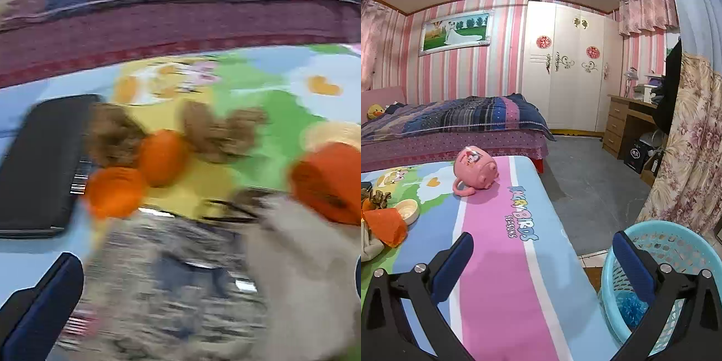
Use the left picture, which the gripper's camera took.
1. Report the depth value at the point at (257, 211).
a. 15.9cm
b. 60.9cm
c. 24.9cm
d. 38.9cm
a
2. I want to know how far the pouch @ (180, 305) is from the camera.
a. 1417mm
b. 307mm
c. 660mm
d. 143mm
d
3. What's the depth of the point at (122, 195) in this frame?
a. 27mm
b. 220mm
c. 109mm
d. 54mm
b
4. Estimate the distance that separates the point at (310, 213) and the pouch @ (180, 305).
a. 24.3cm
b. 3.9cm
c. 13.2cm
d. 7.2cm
d
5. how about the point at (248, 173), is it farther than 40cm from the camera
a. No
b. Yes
a
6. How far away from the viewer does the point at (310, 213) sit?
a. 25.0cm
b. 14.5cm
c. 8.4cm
b
